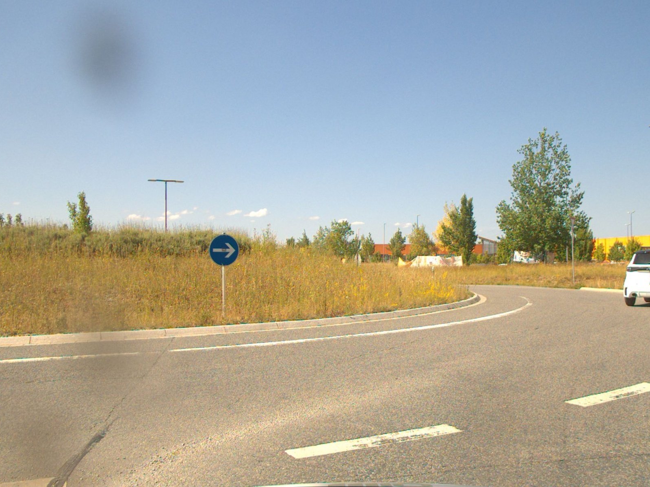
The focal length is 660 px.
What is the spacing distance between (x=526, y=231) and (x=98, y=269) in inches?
1589

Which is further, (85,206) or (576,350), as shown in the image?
(85,206)

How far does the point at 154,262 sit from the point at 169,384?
9.69 m

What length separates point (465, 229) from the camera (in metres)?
59.2

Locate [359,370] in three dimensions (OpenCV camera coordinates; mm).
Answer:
(410, 1443, 7794)

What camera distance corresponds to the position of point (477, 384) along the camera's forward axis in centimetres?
710

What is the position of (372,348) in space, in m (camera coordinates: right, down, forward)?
(0.68, 1.43, 9.38)

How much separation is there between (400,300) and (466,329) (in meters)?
3.57

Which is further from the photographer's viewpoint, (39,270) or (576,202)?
(576,202)

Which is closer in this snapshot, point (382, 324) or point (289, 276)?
point (382, 324)

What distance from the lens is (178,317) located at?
458 inches

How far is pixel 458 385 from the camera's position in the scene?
6.99m

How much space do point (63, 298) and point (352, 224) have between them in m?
63.0

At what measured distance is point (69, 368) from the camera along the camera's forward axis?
818 cm

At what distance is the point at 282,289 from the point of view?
15143mm

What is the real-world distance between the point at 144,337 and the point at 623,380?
23.3ft

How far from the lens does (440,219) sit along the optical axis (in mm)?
77204

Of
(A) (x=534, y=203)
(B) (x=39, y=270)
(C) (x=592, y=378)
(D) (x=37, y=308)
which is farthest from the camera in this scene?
(A) (x=534, y=203)

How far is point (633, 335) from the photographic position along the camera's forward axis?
35.2ft

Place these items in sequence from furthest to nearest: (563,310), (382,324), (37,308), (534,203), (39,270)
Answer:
(534,203) → (563,310) → (39,270) → (382,324) → (37,308)

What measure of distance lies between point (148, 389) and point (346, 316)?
6315 millimetres

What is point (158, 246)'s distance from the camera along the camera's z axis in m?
18.2

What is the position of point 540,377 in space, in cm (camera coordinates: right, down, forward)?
(239, 142, 719)
